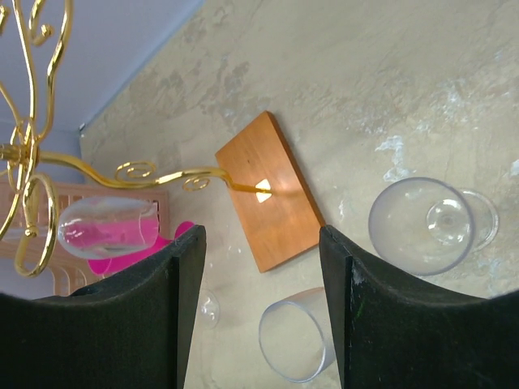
> camera to the gold rack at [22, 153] distance pls
Use a full sentence.
From the lens, the gold rack is about 0.223 m away.
> The gripper must shift which way to line up with the gold rack, left or right? Use a full sentence.
Horizontally, the gold rack is offset from the gripper to the left.
